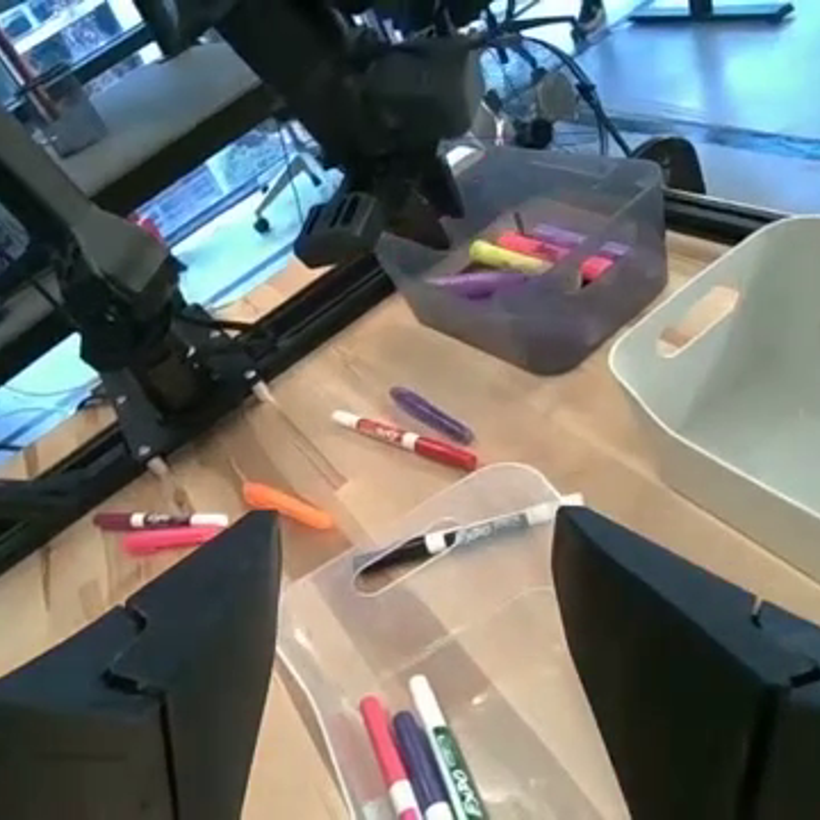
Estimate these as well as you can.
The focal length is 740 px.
[request] how much further does the gripper need to advance to be level with the orange marker near (299, 511)
[centimeters] No need to be exact. Number only.
[reply] 34
[request] What lateral offset do the fingertips have to make up to be aligned with the orange marker near (299, 511), in centimeters? No need to be exact.
[reply] left: 5
